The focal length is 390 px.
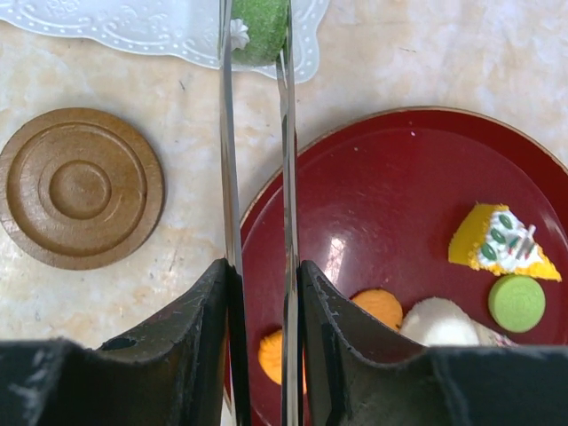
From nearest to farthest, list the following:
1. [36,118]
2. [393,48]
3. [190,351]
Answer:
1. [190,351]
2. [36,118]
3. [393,48]

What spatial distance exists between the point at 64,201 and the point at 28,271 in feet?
0.184

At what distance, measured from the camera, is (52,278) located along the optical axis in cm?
26.4

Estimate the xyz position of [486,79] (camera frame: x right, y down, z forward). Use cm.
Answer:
(15.8, -10.5, 30.1)

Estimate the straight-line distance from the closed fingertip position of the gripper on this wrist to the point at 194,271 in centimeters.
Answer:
14.2

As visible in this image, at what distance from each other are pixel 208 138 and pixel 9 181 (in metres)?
0.134

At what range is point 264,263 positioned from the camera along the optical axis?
27.8 cm

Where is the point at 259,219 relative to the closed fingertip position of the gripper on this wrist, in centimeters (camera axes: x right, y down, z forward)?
(-1.1, -1.7, 12.5)

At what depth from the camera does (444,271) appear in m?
0.298

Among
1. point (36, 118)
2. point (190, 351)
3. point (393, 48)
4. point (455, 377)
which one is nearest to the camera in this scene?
point (455, 377)

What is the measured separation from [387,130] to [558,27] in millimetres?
169

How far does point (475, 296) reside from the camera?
30.2 centimetres

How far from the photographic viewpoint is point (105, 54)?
264 millimetres

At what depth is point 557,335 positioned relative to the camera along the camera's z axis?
312 millimetres

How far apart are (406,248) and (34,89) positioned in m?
0.290

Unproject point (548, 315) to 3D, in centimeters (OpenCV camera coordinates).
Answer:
(21.3, 8.3, 31.0)

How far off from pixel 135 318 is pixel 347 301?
21.4cm

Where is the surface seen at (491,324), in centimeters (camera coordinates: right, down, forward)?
(16.4, 8.8, 30.3)

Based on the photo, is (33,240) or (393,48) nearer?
(33,240)

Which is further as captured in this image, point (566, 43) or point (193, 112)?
point (566, 43)

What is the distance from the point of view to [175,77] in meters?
0.270

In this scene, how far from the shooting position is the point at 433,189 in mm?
294

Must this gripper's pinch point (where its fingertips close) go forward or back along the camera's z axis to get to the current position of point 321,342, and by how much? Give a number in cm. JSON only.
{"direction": "back", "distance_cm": 7.3}

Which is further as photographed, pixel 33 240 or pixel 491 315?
pixel 491 315

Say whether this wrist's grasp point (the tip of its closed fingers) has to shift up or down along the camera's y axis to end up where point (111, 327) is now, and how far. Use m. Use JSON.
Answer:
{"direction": "down", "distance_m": 0.061}

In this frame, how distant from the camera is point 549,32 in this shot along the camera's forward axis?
1.008 ft
